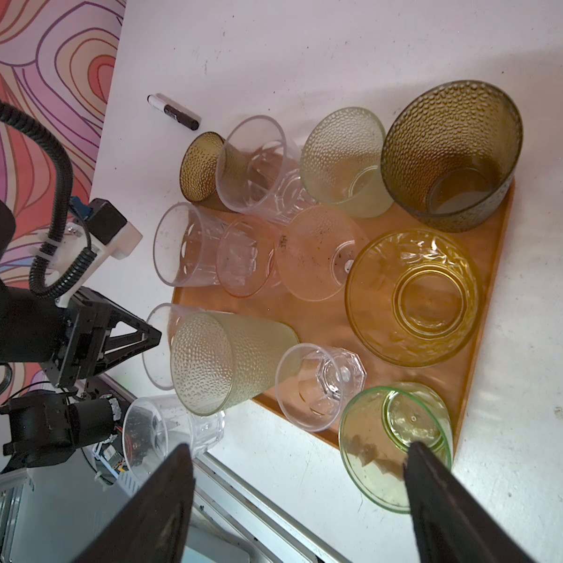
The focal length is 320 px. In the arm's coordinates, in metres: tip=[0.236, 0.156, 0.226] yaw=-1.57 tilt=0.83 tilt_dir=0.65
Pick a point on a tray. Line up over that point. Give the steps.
Tray: pixel (320, 323)
Where the gripper would land: (409, 388)
Offset right in the picture ≈ -0.101 m
Offset up in the picture ≈ 0.046 m
Picture right, in the arm's axes = (cos(yaw), sin(yaw)) = (cos(-1.57), sin(-1.57)) = (0.001, -1.000)
Picture up, in the arm's axes = (-sin(yaw), cos(yaw)) = (1.000, 0.001)
Move = offset right * picture right + offset up * picture up = -0.101 * (0.001, -1.000) + 0.046 * (1.000, 0.001) = (0.046, 0.101) m
New position = tip + move = (0.236, 0.156) + (0.046, 0.101) = (0.282, 0.257) m
Length of the move = sqrt(0.046^2 + 0.101^2) = 0.111 m
Lined up to begin with (within 0.02 m)? 0.111 >= 0.02, so no
